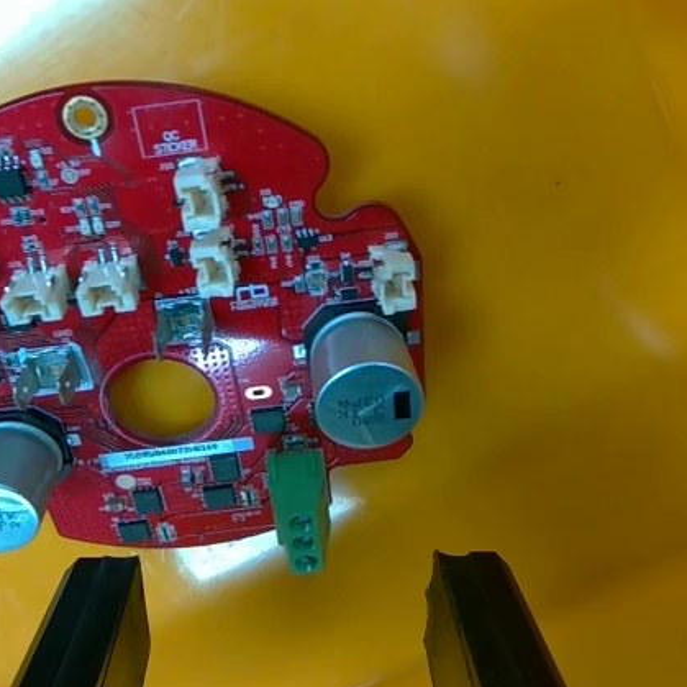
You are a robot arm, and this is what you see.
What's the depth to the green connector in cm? roughly 11.1cm
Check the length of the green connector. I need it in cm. roughly 2.0cm
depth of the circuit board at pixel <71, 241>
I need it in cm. roughly 9.6cm
